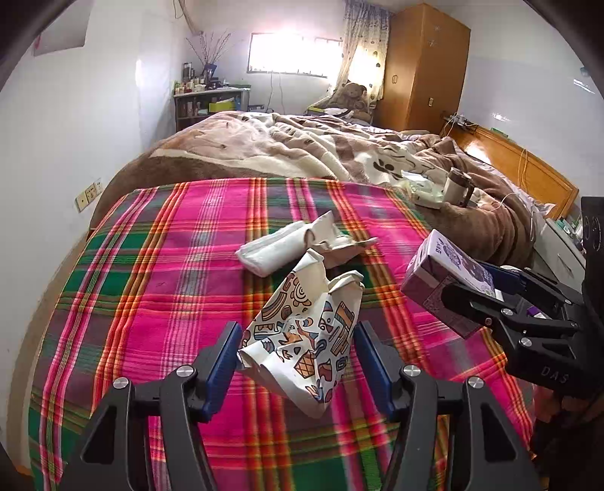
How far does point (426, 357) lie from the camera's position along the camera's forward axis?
0.188 meters

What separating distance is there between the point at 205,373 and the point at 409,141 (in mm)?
1616

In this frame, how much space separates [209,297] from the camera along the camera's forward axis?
215 millimetres

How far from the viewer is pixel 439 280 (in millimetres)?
130

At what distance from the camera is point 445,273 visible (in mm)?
126

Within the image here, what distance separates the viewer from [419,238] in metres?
0.334

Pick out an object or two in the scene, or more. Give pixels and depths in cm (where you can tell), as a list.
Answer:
- crumpled patterned paper cup [305, 332]: 9.4 cm
- rolled white tissue [271, 249]: 24.2 cm
- crumpled beige wrapper [332, 241]
- mug [456, 186]: 63.3 cm
- plaid blanket [158, 272]: 22.5 cm
- brown duvet [321, 147]: 72.1 cm

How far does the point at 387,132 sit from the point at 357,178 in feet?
3.997

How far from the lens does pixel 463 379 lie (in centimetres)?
16.7

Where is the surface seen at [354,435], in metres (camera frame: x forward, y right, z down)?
(0.136, 0.041, 0.127)

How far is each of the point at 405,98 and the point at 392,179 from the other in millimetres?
1604

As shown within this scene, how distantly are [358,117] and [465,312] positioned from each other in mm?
2513

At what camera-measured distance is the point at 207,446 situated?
0.118 metres

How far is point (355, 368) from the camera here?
0.179 meters

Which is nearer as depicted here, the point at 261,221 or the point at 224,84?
the point at 261,221

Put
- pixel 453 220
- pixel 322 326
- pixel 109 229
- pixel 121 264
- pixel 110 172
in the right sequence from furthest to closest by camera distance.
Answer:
pixel 110 172 → pixel 453 220 → pixel 109 229 → pixel 121 264 → pixel 322 326

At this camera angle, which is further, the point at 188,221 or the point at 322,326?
the point at 188,221

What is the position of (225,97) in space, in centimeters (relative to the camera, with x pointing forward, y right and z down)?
(175.4, -72.8, -163.9)
